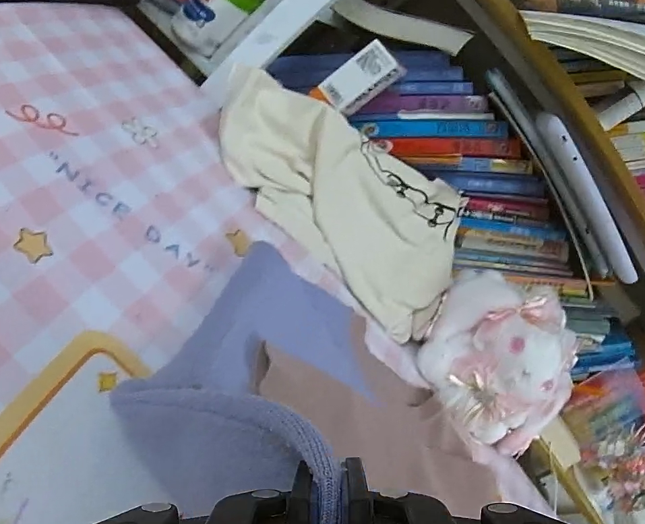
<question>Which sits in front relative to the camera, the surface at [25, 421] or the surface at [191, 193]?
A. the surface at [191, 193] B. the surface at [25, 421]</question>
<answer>B</answer>
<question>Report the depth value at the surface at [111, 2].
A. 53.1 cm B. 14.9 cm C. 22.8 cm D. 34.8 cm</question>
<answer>A</answer>
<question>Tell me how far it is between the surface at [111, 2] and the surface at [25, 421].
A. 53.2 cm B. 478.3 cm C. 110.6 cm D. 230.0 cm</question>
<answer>A</answer>
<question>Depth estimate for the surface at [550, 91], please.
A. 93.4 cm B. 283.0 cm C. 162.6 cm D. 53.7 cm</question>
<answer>D</answer>
